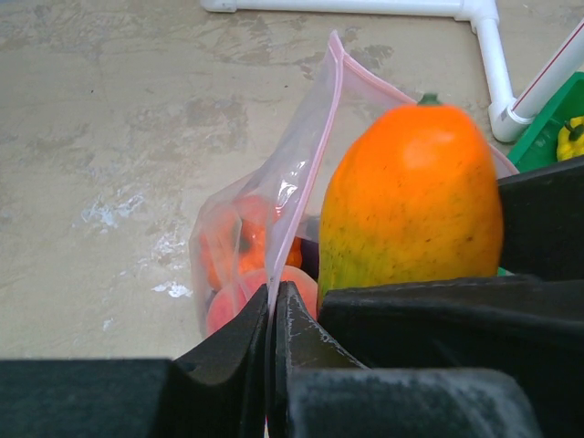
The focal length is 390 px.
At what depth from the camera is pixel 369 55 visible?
51.4 cm

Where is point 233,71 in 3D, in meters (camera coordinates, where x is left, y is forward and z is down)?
(0.075, 0.502, -0.188)

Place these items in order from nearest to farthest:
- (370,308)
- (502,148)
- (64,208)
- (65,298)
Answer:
(370,308) → (65,298) → (64,208) → (502,148)

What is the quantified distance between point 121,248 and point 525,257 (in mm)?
385

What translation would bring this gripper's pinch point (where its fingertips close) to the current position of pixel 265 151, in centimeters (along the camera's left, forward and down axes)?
(2.6, 31.2, -10.5)

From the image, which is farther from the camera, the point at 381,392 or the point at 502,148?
the point at 502,148

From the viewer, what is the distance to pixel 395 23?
0.535 m

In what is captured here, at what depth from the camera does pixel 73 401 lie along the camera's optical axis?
0.031 meters

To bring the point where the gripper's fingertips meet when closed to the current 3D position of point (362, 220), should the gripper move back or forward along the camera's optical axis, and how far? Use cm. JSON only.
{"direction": "back", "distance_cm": 4.5}

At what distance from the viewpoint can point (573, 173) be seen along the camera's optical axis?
112 millimetres

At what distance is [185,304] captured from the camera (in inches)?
15.57

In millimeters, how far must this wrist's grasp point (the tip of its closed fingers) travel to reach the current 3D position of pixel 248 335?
58

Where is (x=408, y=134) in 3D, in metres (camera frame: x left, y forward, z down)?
(-0.030, 0.099, -0.021)

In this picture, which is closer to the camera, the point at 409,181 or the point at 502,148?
the point at 409,181

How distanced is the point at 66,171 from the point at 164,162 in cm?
11.1

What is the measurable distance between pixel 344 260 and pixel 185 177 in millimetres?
366

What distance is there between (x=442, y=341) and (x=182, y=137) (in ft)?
1.429

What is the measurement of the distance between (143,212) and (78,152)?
113mm

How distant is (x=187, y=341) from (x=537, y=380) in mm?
360

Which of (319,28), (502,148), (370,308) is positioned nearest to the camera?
(370,308)

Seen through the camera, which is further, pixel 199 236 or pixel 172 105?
pixel 172 105

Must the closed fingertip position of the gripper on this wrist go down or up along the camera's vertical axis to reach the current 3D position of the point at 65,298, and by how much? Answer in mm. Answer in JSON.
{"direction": "down", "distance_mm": 55}

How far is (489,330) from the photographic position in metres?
0.070

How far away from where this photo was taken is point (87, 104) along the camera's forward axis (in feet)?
1.579

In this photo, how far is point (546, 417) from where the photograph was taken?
0.221 ft

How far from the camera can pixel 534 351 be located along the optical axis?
6.4 centimetres

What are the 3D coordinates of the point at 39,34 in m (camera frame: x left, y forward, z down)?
(0.334, 0.521, -0.244)
